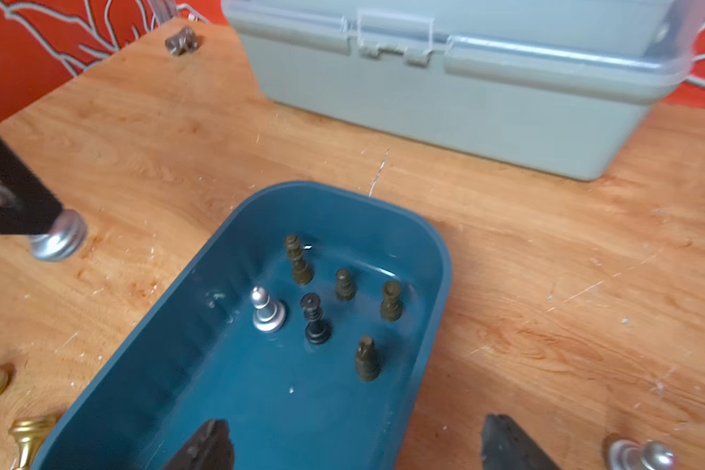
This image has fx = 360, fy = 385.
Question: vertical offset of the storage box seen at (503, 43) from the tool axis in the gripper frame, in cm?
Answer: Go 8.7 centimetres up.

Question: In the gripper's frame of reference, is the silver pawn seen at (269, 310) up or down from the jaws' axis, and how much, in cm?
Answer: Move the gripper 8.3 centimetres down.

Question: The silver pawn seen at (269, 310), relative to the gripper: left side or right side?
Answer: Going by the photo, left.

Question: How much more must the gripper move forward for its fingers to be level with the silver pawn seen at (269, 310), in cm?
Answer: Something like 15.5 centimetres.

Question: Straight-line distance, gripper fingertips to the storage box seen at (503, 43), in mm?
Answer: The gap is 290 millimetres.

